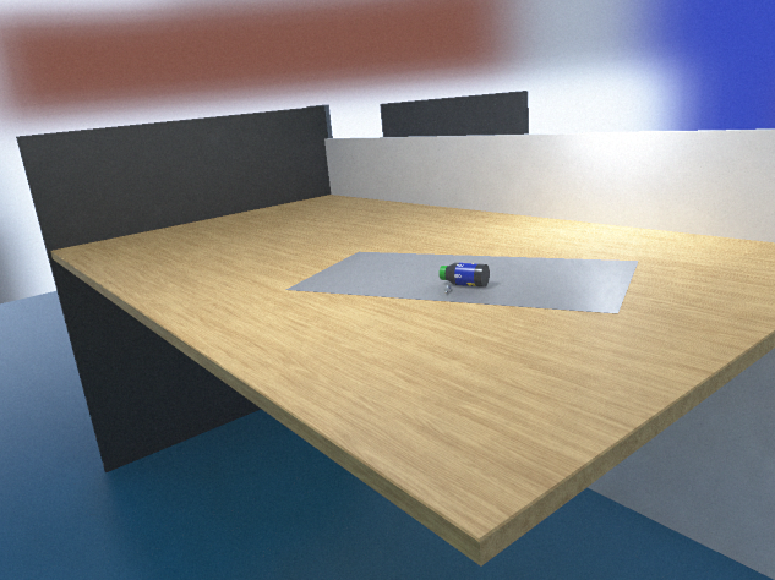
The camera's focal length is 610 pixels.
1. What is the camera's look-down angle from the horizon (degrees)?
~17°
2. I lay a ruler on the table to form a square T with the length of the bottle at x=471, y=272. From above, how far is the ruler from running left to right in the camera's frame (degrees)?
~58°
